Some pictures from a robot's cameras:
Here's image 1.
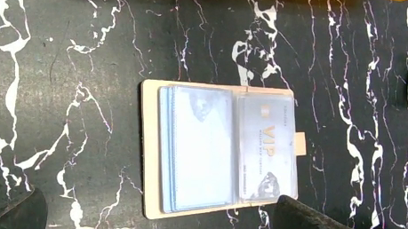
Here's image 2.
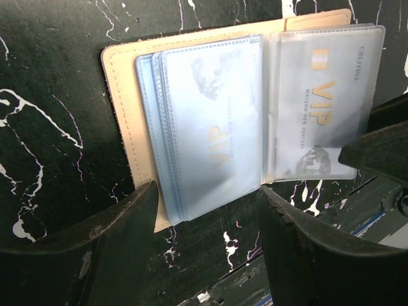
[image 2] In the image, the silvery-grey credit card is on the right.
